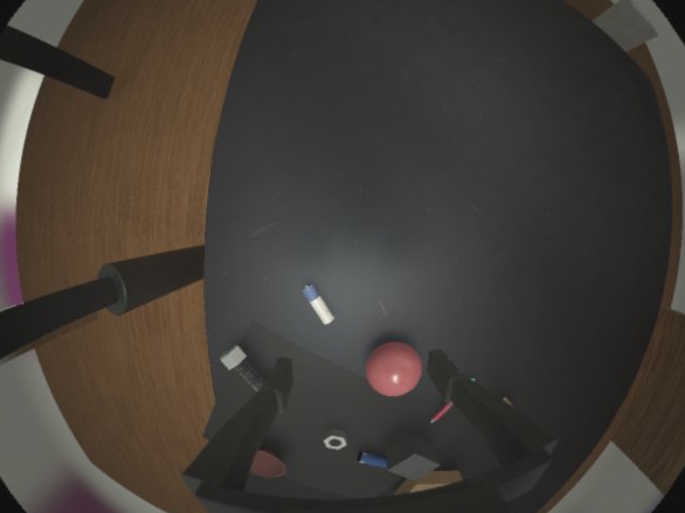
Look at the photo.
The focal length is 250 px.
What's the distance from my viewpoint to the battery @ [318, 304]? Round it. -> 0.29 metres
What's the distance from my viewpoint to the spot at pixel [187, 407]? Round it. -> 1.35 metres
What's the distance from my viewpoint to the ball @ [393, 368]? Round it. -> 0.25 metres
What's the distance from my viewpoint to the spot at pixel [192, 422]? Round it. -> 1.37 metres
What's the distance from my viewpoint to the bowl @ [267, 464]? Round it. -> 0.34 metres
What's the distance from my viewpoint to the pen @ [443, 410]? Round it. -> 0.31 metres
